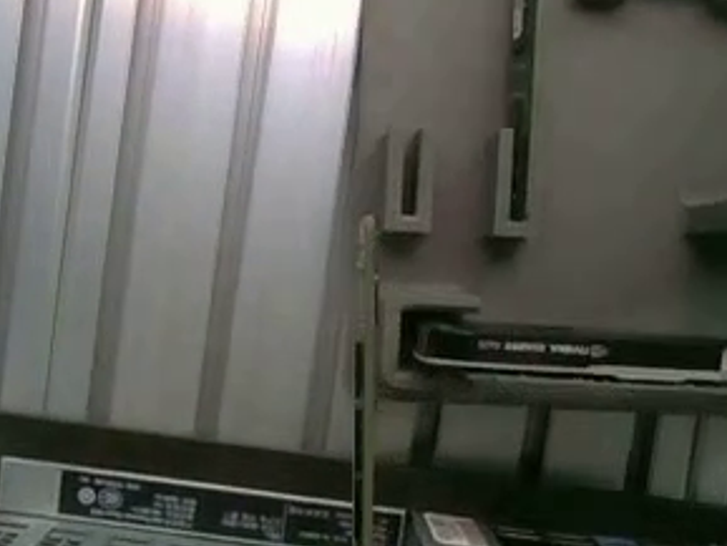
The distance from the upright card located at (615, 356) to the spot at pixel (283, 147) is 14 centimeters.
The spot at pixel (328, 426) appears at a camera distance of 36 centimeters.
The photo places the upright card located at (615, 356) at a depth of 28 centimeters.
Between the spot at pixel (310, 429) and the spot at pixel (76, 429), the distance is 8 centimeters.
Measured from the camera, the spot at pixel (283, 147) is 36 centimeters away.
